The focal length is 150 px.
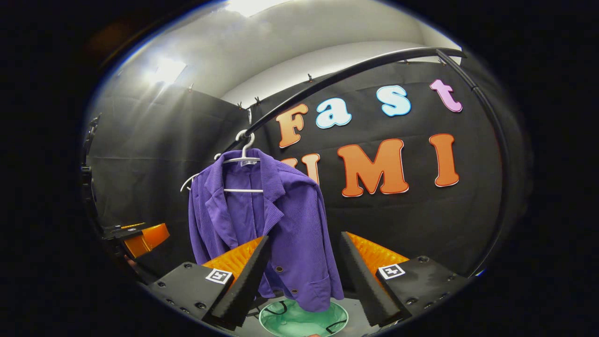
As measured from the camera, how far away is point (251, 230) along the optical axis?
42.2cm

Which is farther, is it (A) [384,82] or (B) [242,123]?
(B) [242,123]

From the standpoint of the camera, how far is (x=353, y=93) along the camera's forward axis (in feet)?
2.578

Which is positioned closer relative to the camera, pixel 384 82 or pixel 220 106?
pixel 384 82

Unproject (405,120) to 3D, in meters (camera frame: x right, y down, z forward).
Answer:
(0.566, -0.314, 0.614)

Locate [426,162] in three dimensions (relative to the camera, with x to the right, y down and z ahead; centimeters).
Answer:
(63.5, -5.7, 55.6)

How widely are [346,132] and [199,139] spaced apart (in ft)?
3.308

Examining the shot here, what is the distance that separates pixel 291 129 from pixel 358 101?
51.5 centimetres

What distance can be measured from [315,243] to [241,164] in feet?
1.119

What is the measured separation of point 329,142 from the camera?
0.872m

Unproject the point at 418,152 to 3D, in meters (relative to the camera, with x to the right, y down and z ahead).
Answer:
(0.600, -0.114, 0.582)

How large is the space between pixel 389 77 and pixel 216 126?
1.330 metres

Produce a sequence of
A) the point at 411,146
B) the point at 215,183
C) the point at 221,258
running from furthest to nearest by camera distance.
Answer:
the point at 411,146 > the point at 215,183 > the point at 221,258

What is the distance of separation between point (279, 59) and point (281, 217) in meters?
2.221

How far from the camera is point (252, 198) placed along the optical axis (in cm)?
44.7

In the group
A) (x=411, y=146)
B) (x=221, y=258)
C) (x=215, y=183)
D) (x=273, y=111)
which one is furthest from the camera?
(x=411, y=146)

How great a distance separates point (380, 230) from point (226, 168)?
816mm

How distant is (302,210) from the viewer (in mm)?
386

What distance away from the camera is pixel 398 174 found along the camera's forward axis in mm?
649

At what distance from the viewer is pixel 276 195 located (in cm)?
37.4

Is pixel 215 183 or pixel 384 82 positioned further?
pixel 384 82

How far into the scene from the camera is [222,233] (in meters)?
0.358

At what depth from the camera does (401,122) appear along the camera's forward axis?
0.630 m
